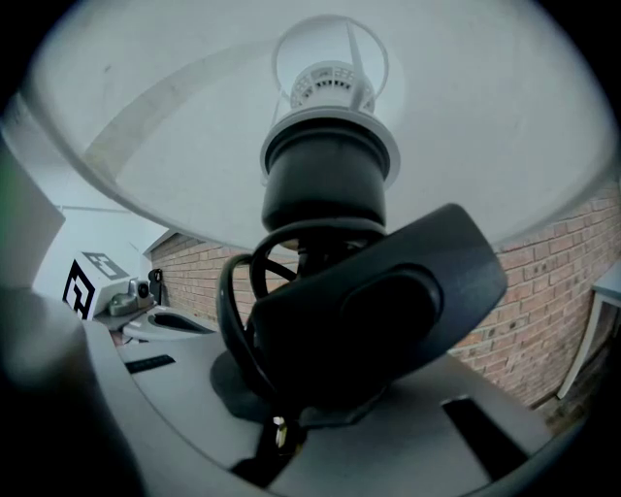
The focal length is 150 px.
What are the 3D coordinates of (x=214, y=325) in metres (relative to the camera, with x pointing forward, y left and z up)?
(0.815, 0.643, -0.539)

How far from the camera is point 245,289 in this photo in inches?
25.97

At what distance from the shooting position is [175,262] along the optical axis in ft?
3.505

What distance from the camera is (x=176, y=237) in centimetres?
103.9

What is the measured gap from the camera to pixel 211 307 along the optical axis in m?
0.813

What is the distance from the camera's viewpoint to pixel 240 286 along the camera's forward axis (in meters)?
0.677

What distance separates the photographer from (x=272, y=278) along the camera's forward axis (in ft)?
1.947

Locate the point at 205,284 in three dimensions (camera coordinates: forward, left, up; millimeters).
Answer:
(825, 688, -256)

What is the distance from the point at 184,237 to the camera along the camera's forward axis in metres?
0.948

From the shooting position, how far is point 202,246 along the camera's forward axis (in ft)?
2.699
